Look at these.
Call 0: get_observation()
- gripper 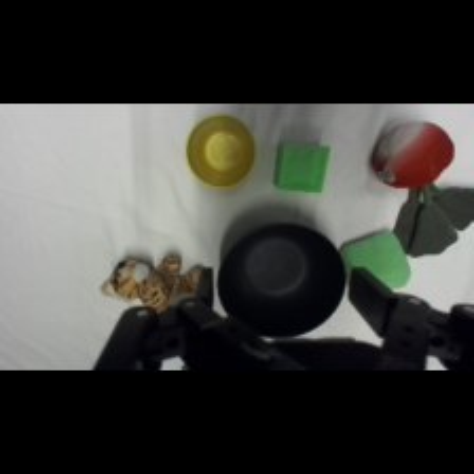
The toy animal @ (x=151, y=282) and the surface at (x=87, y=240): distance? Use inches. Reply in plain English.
The surface at (x=87, y=240) lies at a distance from the toy animal @ (x=151, y=282) of about 5.1 inches.

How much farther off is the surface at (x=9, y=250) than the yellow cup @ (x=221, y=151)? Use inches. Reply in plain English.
The depth gap between the yellow cup @ (x=221, y=151) and the farther surface at (x=9, y=250) is 2.4 inches.

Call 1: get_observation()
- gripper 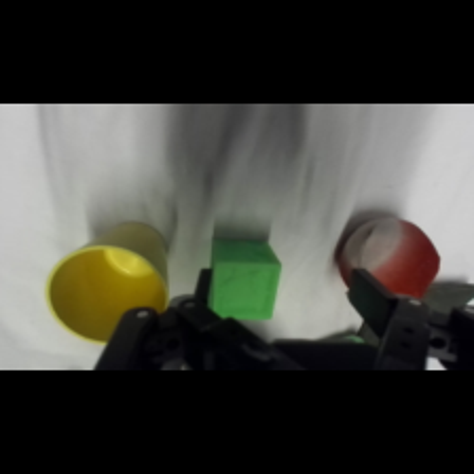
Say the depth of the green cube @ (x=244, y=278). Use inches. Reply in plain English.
As far as I can tell, the green cube @ (x=244, y=278) is 8.4 inches from the camera.

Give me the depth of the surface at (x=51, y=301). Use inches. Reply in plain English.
Relative to the camera, the surface at (x=51, y=301) sits at a depth of 6.9 inches.

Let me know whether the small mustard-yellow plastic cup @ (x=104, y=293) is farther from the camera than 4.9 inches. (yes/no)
yes

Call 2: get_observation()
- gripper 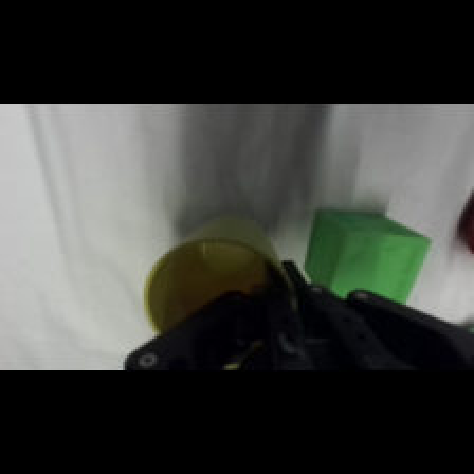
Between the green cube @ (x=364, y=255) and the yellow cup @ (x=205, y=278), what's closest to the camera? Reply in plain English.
Comparing how far the green cube @ (x=364, y=255) and the yellow cup @ (x=205, y=278) are from the camera, the nearer is the green cube.

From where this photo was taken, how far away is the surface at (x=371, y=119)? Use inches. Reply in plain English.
In this image, the depth of the surface at (x=371, y=119) is roughly 7.0 inches.

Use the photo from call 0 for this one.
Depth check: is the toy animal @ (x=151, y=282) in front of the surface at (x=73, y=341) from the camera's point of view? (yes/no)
yes

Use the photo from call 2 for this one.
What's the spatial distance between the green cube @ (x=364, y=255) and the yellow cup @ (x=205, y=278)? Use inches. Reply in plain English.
A straight line from the green cube @ (x=364, y=255) to the yellow cup @ (x=205, y=278) would be 4.3 inches long.

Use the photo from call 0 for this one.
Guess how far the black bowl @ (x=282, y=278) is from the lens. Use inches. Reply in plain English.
The z-distance from the camera to the black bowl @ (x=282, y=278) is 16.3 inches.

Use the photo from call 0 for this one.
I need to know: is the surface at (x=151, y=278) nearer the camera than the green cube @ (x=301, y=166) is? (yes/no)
no

